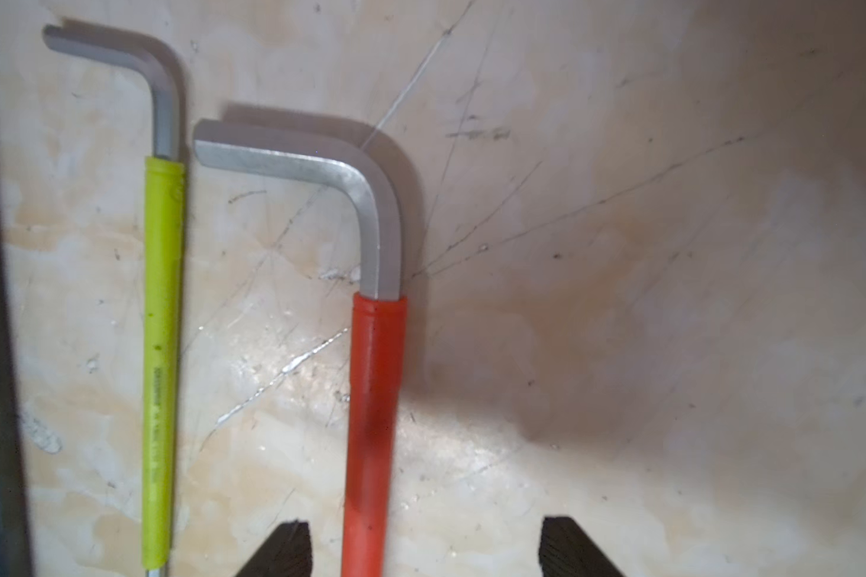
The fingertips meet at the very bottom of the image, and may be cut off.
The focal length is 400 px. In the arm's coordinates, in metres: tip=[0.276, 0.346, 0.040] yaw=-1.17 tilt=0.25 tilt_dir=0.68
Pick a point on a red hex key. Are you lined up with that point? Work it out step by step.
Red hex key: pixel (371, 438)
Going straight down, the gripper lands at: (426, 482)
Error right in the image ≈ -0.015 m
Error up in the image ≈ 0.018 m
Image right, in the arm's axes = (cos(yaw), sin(yaw)) = (cos(-1.17), sin(-1.17)) = (0.390, -0.921)
Image up, in the arm's axes = (-sin(yaw), cos(yaw)) = (0.921, 0.390)
Move = error right · image right + error up · image up = -0.015 · (0.390, -0.921) + 0.018 · (0.921, 0.390) = (0.011, 0.021) m
New position = tip + move = (0.276, 0.346) + (0.011, 0.021) = (0.287, 0.367) m
Distance to move = √(0.011² + 0.021²) = 0.024 m
Lined up (within 0.02 m)? 0.024 ≥ 0.02, so no
